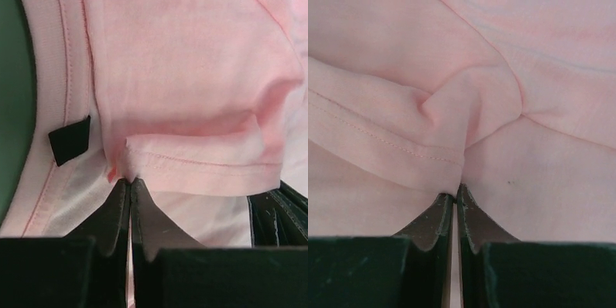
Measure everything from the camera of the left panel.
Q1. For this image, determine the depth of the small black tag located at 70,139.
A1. approx. 5.1 in

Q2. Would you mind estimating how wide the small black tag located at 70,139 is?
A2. approx. 0.7 in

